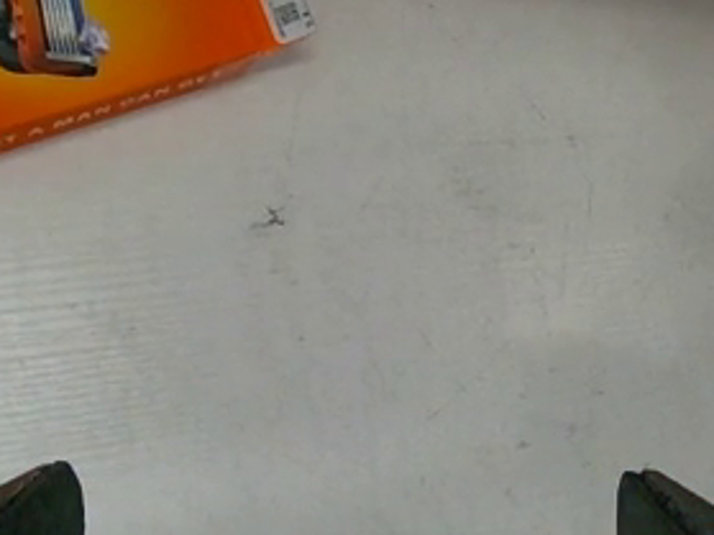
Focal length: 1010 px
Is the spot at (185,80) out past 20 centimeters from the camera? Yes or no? Yes
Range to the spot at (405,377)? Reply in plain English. 38.6 centimeters.
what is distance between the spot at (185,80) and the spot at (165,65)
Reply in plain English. ~1.0 centimeters
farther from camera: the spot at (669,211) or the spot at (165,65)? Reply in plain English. I think the spot at (669,211).
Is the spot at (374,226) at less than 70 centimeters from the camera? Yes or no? Yes
